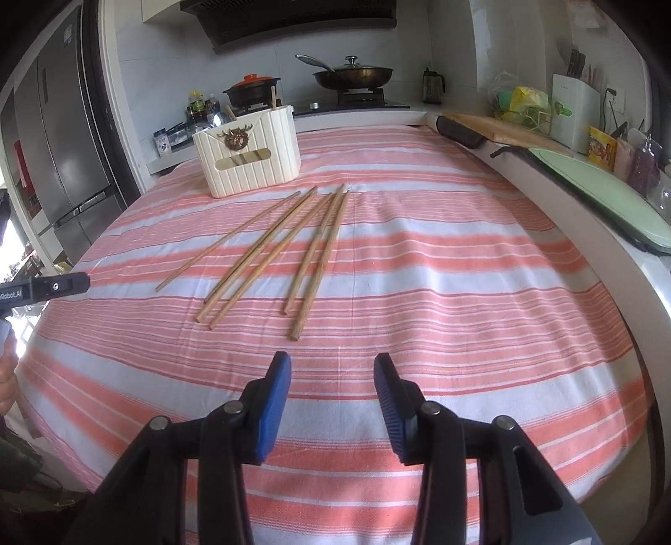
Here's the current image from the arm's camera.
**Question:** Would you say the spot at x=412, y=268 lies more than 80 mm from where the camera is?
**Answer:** Yes

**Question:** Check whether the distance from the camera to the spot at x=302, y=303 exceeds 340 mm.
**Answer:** No

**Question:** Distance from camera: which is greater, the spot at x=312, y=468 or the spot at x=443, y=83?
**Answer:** The spot at x=443, y=83

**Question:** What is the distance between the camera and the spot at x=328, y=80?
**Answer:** 731 mm

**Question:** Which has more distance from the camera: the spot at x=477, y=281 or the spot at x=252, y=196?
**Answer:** The spot at x=252, y=196

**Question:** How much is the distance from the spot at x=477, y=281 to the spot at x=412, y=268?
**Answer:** 59 mm

